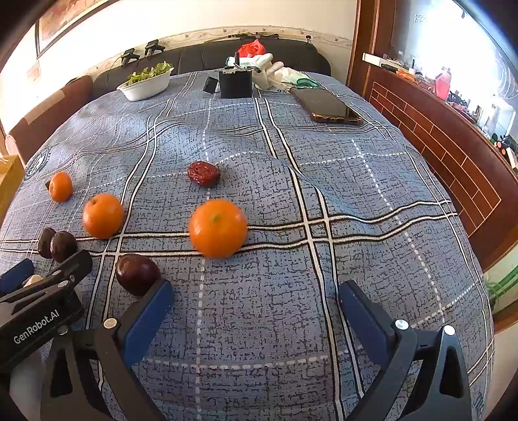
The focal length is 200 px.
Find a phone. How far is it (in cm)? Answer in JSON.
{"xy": [330, 107], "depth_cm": 24.7}
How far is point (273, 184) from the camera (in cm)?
14.7
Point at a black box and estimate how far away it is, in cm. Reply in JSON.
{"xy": [236, 84], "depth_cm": 27.1}
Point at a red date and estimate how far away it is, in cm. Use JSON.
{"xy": [204, 174], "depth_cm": 15.2}
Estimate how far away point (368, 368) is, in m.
0.071
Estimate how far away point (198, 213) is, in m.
0.113
